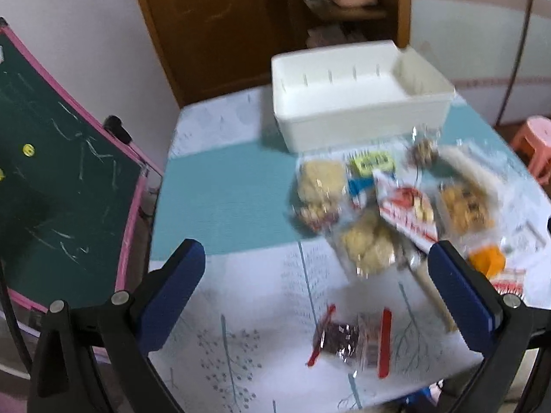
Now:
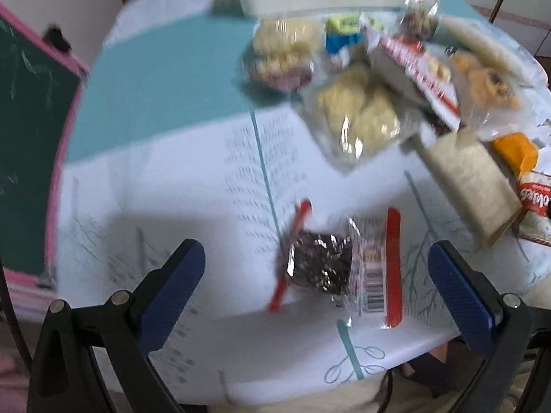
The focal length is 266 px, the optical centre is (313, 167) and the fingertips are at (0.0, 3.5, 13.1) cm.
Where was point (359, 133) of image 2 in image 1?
[367, 263]
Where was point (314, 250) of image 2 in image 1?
[336, 332]
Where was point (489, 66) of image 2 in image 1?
[472, 193]
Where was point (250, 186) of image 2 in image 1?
[298, 293]
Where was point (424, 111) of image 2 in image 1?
[412, 243]
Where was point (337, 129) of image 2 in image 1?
[354, 259]
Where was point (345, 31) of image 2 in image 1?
[364, 173]
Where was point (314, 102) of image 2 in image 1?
[340, 241]
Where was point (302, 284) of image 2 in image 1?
[327, 352]
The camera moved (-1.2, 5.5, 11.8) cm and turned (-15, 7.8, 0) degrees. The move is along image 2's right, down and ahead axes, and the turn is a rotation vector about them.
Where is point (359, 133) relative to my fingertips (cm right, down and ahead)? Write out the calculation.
In image 1: (367, 263)
Lens distortion: too large to triangulate
Depth ≈ 19.0 cm
Right of the camera = (x − centre x) × depth ÷ focal length = (359 − 313) × 19.0 ÷ 266 = 3.3 cm
Down from the camera = (y − centre y) × depth ÷ focal length = (133 − 167) × 19.0 ÷ 266 = -2.4 cm
Offset = (right, down, depth) − fingertips = (3.3, -2.4, 19.0) − (0.0, 3.5, 13.1) = (3.3, -5.9, 5.9) cm
If I closed now, would that point be between the fingertips? no
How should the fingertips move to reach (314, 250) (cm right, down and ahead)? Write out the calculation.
In image 1: (336, 332)
Lens distortion: too large to triangulate
Depth ≈ 16.9 cm
Right of the camera = (x − centre x) × depth ÷ focal length = (314 − 313) × 16.9 ÷ 266 = 0.1 cm
Down from the camera = (y − centre y) × depth ÷ focal length = (250 − 167) × 16.9 ÷ 266 = 5.3 cm
Offset = (right, down, depth) − fingertips = (0.1, 5.3, 16.9) − (0.0, 3.5, 13.1) = (0.1, 1.8, 3.8) cm
If I closed now, would that point be between the fingertips? no
